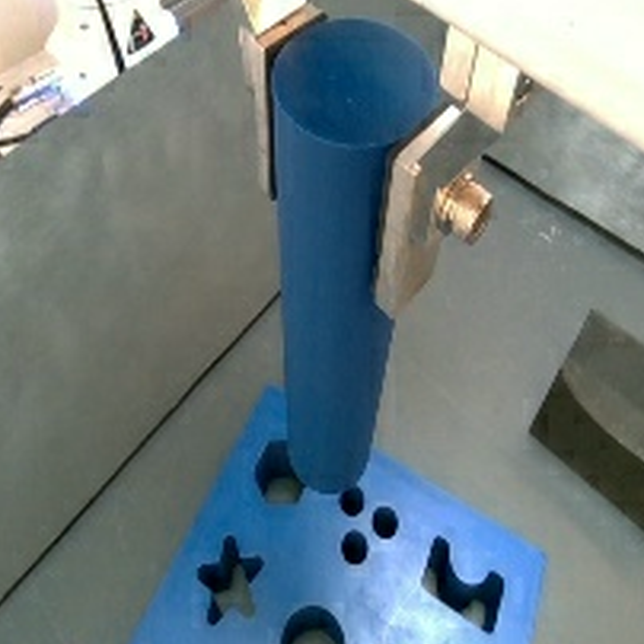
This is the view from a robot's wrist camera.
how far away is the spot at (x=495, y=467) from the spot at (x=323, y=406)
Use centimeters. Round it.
29 cm
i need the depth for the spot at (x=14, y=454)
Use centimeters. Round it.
38 cm
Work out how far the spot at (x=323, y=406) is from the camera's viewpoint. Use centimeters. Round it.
19 cm
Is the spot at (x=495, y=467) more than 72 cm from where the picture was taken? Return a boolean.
false
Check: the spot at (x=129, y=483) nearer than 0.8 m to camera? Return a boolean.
true
